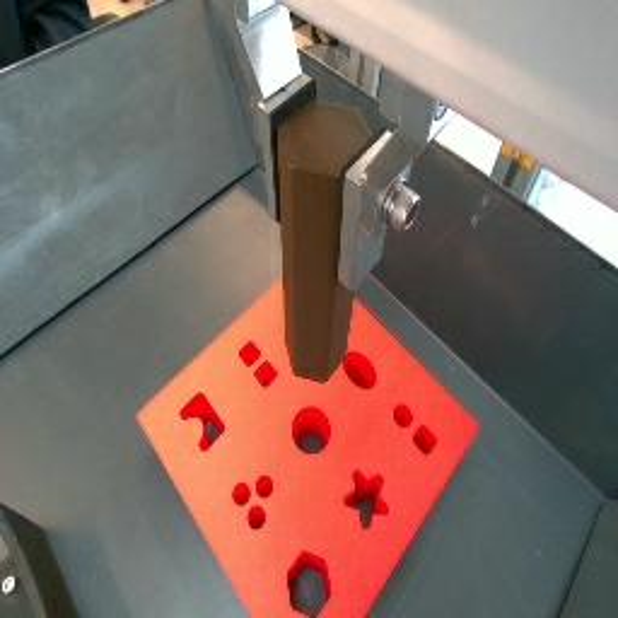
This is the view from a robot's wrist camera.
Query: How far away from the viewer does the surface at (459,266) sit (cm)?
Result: ~38.7 cm
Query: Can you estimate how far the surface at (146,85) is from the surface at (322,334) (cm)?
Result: ~46.7 cm
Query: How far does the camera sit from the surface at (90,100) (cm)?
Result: ~47.3 cm
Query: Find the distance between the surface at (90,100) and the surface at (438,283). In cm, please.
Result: ~45.9 cm
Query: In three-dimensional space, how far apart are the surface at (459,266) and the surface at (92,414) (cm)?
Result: ~40.5 cm
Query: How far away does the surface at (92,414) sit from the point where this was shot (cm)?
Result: ~40.2 cm
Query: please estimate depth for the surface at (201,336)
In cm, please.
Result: ~44.9 cm
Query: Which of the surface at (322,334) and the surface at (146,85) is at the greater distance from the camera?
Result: the surface at (146,85)
